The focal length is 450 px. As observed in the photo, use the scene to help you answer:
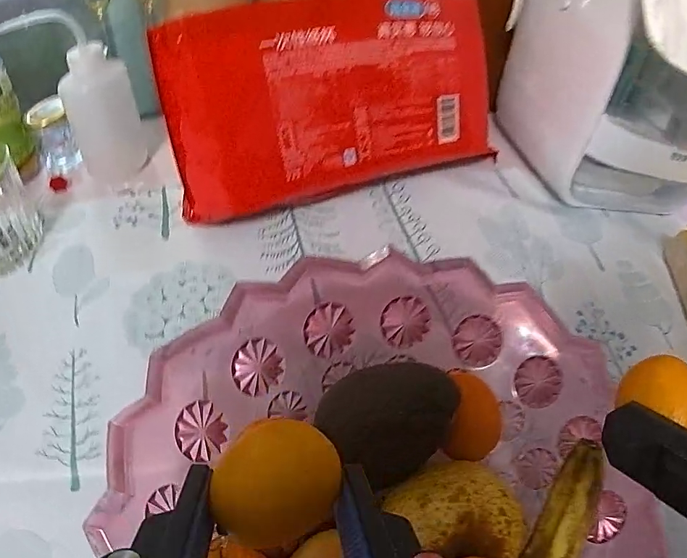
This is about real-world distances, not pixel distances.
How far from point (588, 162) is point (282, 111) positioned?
0.28 meters

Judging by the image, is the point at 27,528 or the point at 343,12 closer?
the point at 27,528

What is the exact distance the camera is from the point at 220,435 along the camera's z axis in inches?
7.72

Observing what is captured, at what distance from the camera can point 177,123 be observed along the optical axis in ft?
0.89

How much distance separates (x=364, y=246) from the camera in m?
0.34

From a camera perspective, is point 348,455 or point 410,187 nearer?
point 348,455

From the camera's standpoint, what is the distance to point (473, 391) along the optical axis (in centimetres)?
20.7

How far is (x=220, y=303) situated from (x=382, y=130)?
6.99 inches

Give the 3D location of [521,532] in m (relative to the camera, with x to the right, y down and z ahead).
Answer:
(0.086, 0.109, 0.168)

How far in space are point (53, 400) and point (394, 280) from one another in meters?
0.22

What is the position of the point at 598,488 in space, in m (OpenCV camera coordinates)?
(0.122, 0.086, 0.164)

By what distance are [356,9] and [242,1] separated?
0.257 feet

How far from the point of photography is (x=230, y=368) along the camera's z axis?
20.6 cm

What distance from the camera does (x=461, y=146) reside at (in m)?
0.38

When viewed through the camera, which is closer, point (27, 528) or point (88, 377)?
point (27, 528)

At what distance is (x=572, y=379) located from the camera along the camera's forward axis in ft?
0.73

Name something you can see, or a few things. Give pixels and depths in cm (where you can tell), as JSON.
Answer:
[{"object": "pink glass fruit bowl", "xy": [199, 383]}, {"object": "dispenser", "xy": [627, 72]}, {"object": "avocado", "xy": [388, 423], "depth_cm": 17.3}]

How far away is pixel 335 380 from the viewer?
0.24 m
